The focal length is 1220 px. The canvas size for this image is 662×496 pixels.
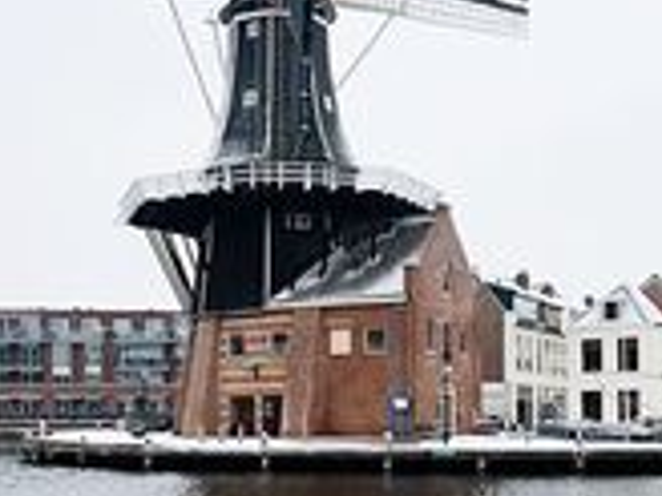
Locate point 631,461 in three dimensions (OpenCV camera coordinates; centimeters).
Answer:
(1336, 963, 5286)

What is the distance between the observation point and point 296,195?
64233 mm

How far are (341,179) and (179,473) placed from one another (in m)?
16.0

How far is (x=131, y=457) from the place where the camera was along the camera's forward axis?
63152 mm

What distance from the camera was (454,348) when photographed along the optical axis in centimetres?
6425

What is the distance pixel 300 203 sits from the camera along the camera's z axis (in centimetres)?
6588

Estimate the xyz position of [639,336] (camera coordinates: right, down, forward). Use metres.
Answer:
(19.41, 5.63, 74.89)

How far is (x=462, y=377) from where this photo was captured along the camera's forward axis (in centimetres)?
6453

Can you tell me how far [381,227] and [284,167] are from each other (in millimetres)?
7503

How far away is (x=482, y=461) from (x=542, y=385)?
2502 cm

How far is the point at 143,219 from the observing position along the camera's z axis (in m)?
70.5

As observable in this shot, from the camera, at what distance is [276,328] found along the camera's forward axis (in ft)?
215

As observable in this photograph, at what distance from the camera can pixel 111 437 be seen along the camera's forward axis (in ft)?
233

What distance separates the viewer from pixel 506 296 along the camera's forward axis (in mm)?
75693

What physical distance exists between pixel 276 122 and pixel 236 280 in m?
8.69

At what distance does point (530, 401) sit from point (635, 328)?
8109 mm

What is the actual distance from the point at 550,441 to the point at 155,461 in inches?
752

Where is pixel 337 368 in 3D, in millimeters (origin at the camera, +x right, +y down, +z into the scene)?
(489, 6171, 62945)
